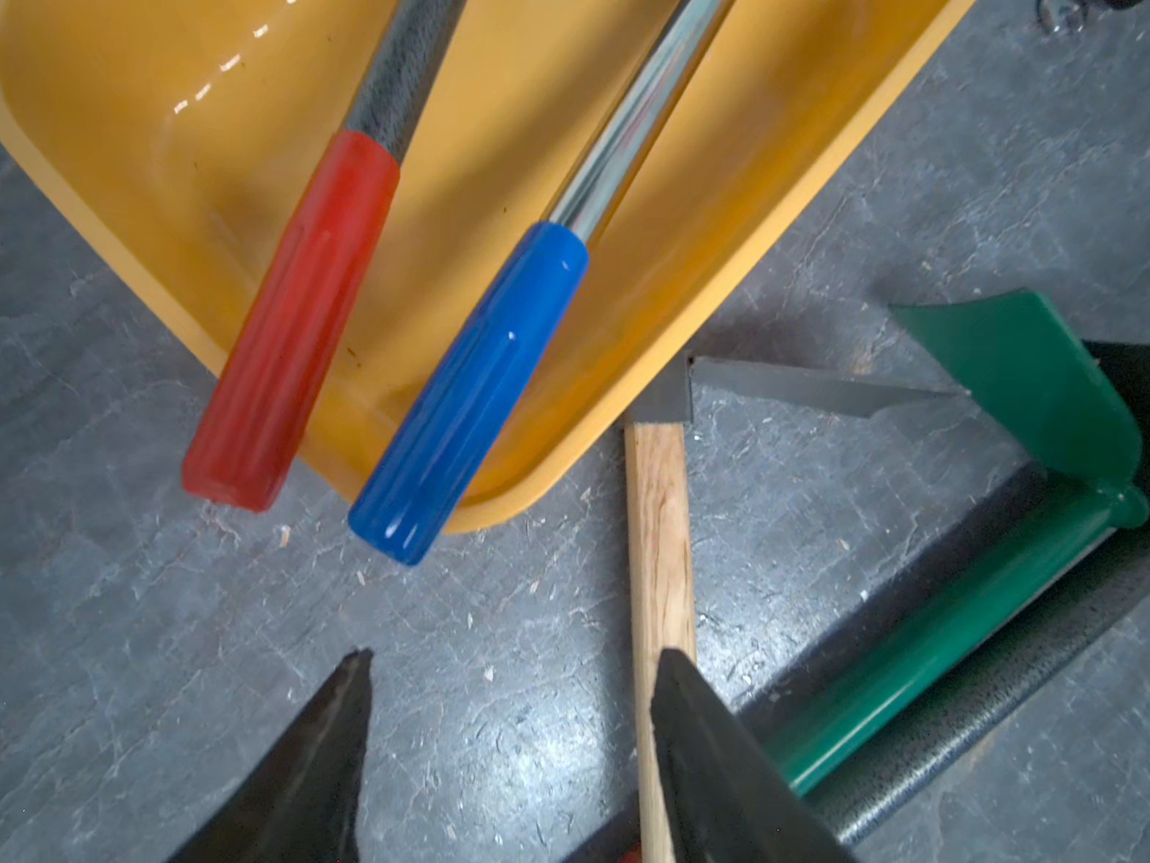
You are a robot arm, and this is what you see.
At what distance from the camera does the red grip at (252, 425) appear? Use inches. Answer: Approx. 5.2in
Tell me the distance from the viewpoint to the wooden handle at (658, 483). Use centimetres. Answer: Approx. 20.4cm
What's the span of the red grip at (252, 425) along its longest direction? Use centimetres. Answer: Approx. 11.3cm
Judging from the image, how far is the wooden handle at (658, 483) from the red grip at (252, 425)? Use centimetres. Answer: Approx. 15.2cm
